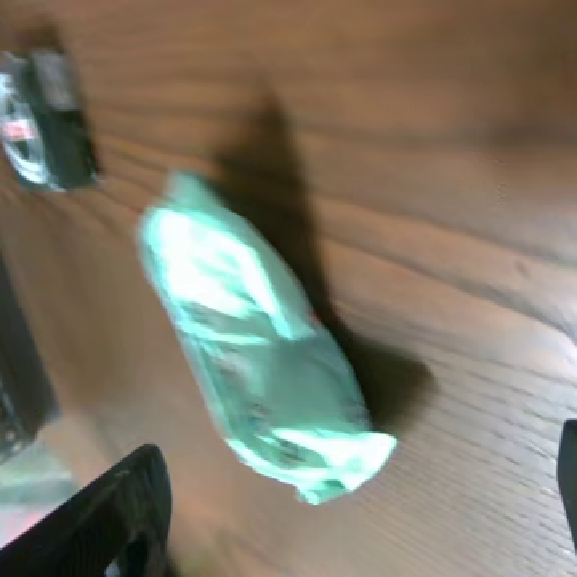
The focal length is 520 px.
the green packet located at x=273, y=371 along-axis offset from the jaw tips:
61 mm.
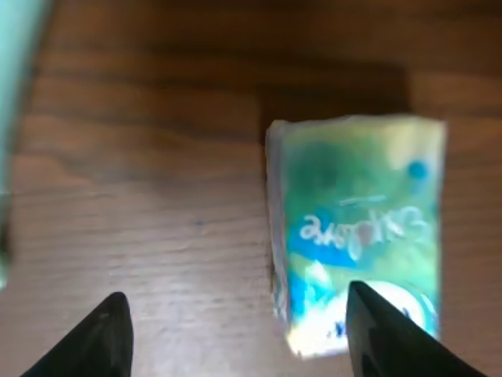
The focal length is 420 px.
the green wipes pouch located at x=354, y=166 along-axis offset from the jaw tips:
42 mm.
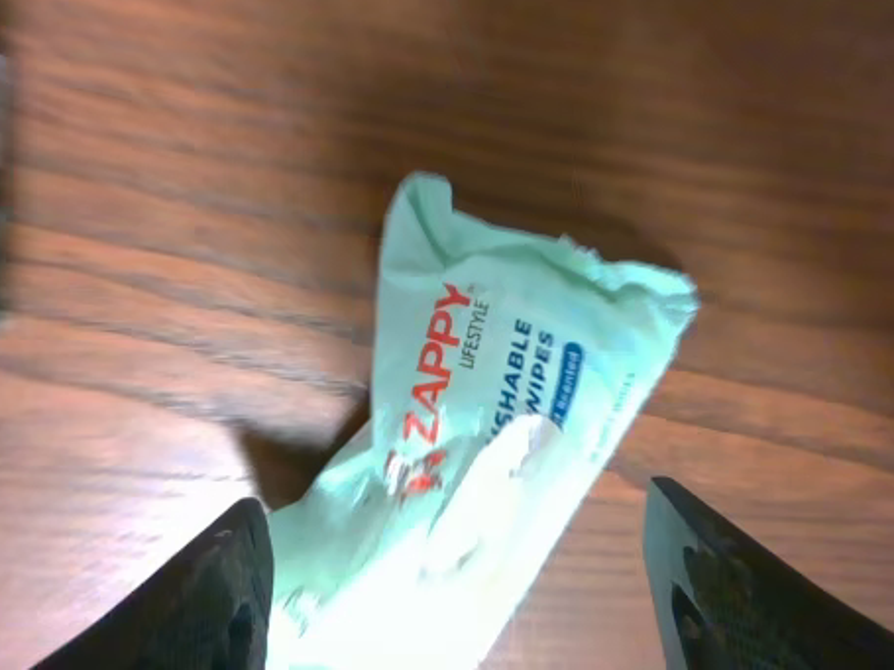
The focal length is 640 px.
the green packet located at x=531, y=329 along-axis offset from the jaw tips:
52 mm.
